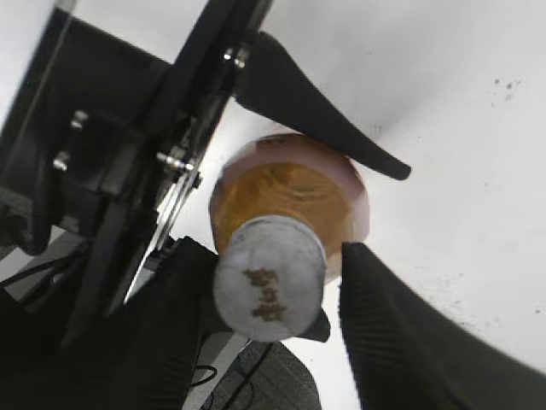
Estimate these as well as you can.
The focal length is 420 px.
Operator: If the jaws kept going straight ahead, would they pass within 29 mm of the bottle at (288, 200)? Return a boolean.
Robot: True
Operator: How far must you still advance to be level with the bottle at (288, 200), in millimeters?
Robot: 27 mm
